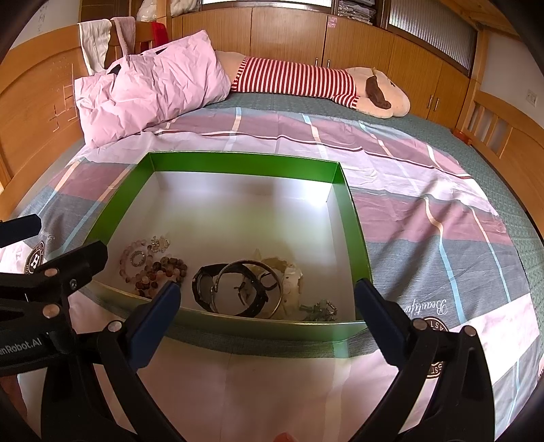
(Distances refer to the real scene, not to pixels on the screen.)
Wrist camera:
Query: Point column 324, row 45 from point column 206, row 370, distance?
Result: ~127.1 cm
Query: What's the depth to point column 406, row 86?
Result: ~84.2 cm
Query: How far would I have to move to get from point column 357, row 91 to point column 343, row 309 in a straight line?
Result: ~88.4 cm
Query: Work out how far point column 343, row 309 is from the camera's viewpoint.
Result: ~18.8 cm
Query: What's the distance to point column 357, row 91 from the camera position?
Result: ~71.0 cm
